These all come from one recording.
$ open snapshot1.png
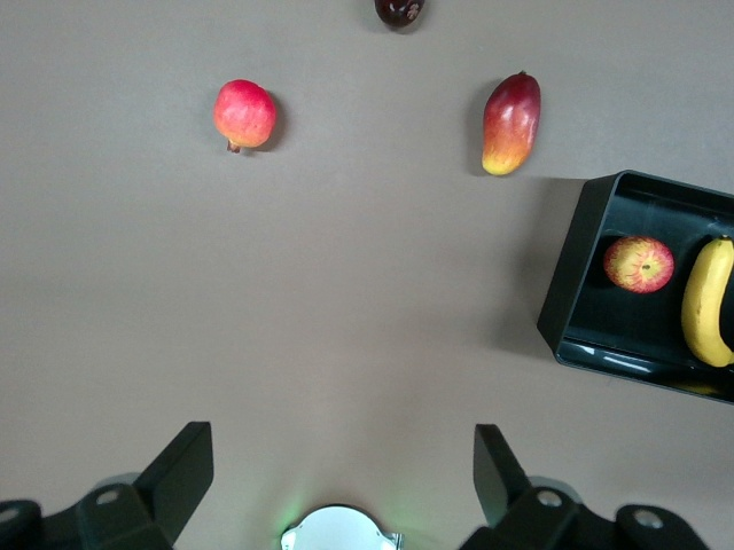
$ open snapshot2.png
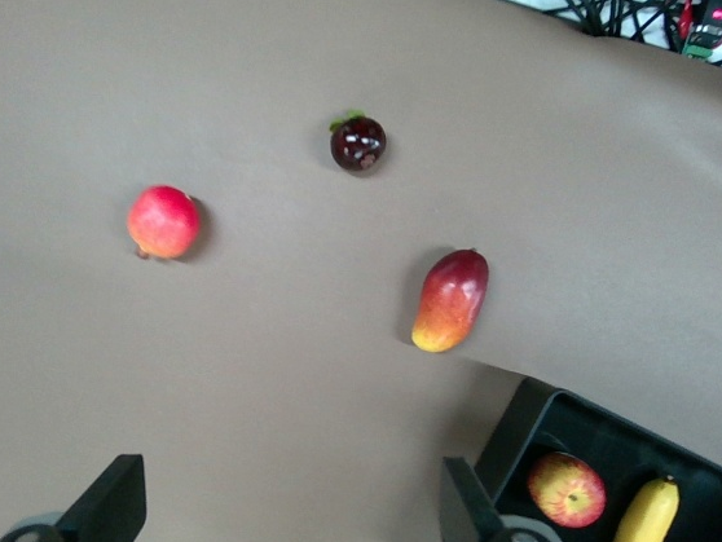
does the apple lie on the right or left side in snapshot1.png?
Right
